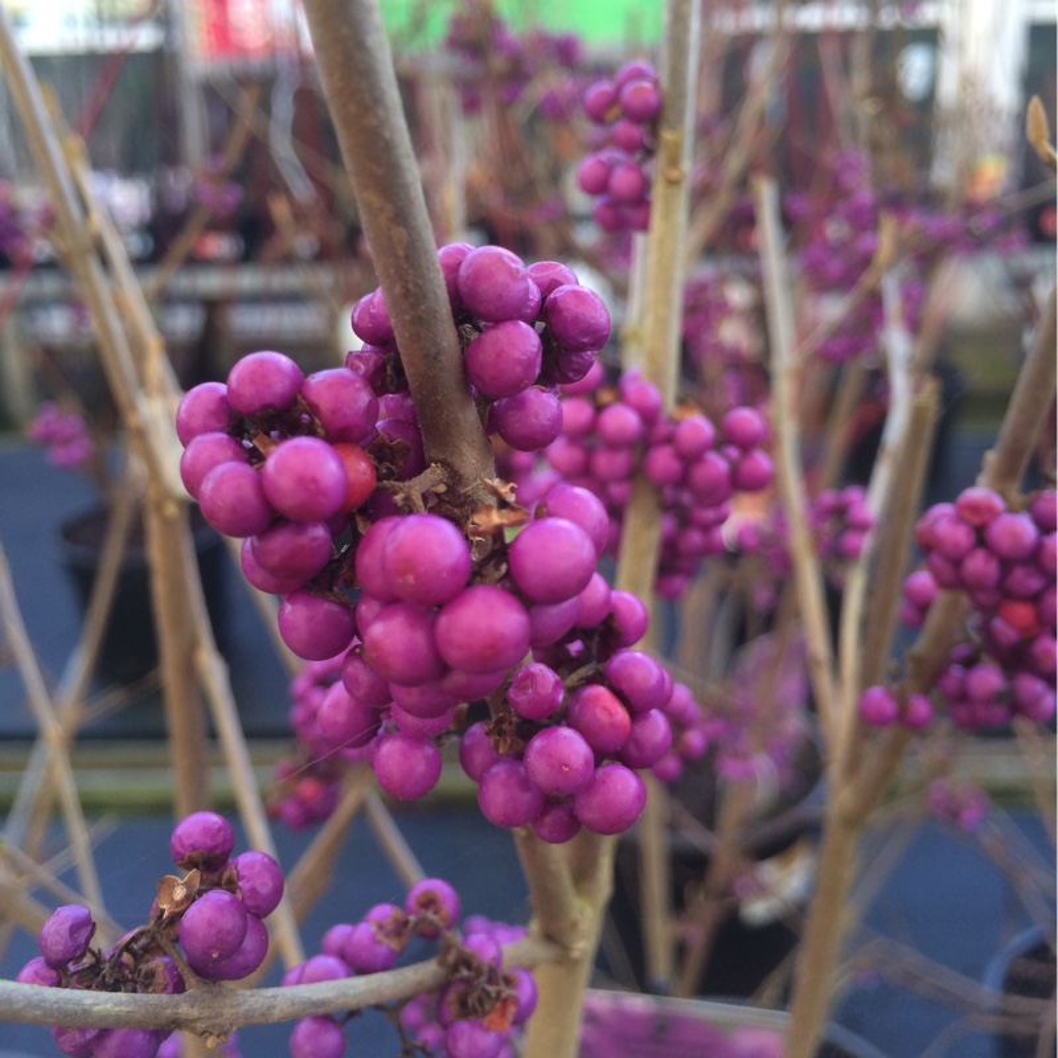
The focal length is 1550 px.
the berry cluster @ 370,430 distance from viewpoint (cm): 8.0
